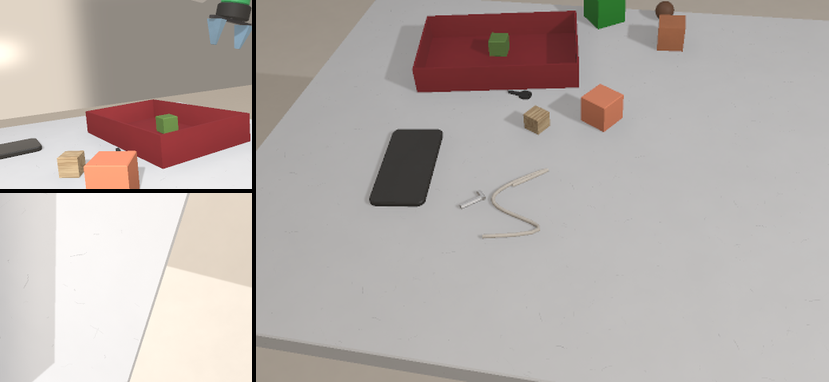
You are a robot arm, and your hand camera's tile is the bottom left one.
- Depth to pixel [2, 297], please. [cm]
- I'd say 28 cm.
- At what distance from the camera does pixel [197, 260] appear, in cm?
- It's about 93 cm away.
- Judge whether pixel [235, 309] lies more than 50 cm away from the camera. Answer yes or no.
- Yes
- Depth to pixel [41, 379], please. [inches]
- Roughly 12 in from the viewpoint.
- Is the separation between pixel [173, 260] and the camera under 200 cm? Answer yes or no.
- Yes
